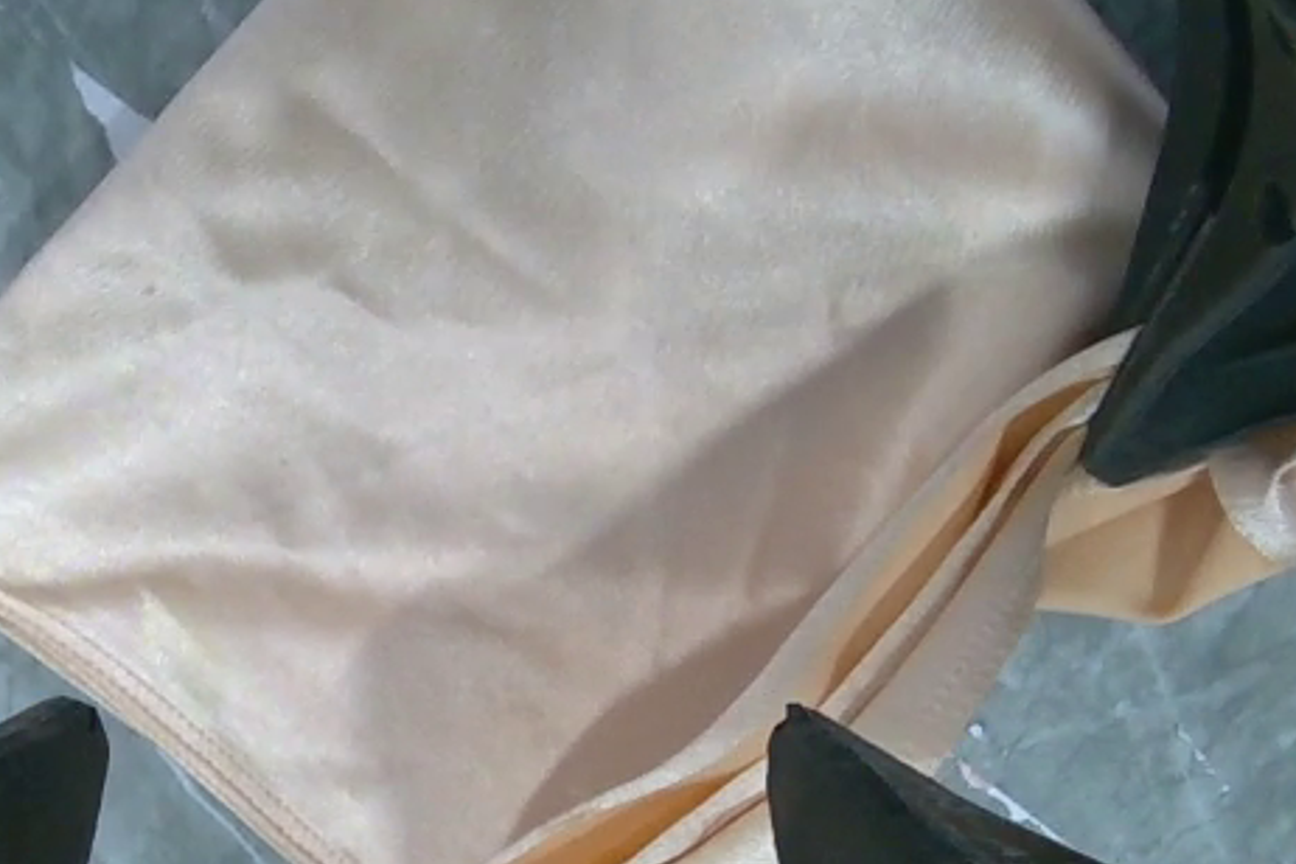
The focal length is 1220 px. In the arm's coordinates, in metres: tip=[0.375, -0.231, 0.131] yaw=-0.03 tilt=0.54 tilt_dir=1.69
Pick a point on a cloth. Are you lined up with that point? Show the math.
Cloth: pixel (492, 439)
Spot straight below the gripper: (498, 481)
Error right in the image ≈ -0.001 m
Error up in the image ≈ 0.009 m
Image right, in the arm's axes = (cos(yaw), sin(yaw)) = (cos(-0.03), sin(-0.03)) = (1.000, -0.030)
Image up, in the arm's axes = (-sin(yaw), cos(yaw)) = (0.030, 1.000)
Move = error right × image right + error up × image up = -0.001 × (1.000, -0.030) + 0.009 × (0.030, 1.000) = (-0.001, 0.009) m
Goal = tip + move = (0.375, -0.231) + (-0.001, 0.009) = (0.374, -0.222) m
Distance to move = √((-0.001)² + 0.009²) = 0.009 m
Lined up (within 0.02 m)? 0.009 < 0.02, so yes
